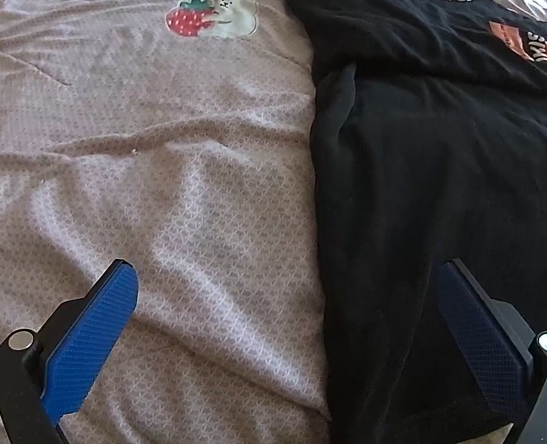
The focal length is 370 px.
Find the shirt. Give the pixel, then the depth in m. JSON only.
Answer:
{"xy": [482, 190], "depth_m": 0.197}

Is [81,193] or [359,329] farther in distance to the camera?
[81,193]

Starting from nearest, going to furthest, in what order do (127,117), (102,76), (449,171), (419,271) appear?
(419,271), (449,171), (127,117), (102,76)

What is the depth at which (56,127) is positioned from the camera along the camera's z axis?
21.8 centimetres

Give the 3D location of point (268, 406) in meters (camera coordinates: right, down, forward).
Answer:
(-0.003, 0.081, 0.147)

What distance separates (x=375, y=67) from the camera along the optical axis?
0.829 feet

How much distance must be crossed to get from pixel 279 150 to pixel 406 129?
80 millimetres

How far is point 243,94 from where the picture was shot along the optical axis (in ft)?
0.758

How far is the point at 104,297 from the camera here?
0.092 meters

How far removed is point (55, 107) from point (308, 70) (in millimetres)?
197

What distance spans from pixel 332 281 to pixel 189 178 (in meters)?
0.088

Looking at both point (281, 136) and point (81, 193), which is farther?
point (281, 136)

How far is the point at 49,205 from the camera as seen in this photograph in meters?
0.173

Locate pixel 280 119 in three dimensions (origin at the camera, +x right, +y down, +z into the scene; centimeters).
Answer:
(0.4, -6.3, 22.1)

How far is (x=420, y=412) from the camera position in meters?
0.149

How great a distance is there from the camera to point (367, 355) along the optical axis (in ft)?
0.490

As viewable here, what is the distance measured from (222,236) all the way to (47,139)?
145 millimetres

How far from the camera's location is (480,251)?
7.07 inches
